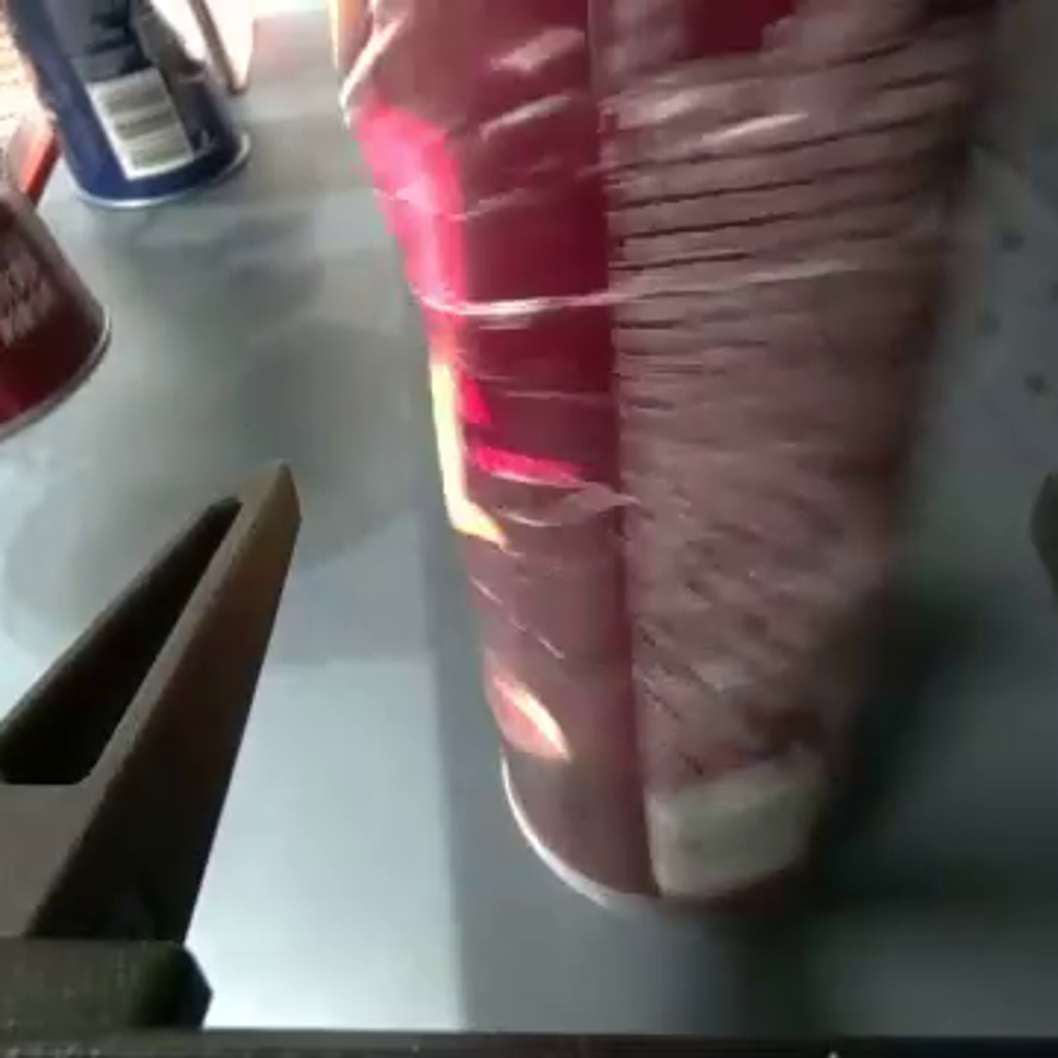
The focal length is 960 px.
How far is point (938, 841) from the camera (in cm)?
18.6
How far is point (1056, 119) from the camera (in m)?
0.208
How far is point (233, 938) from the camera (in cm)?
18.4
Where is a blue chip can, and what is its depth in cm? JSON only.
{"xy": [133, 101], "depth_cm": 34.0}
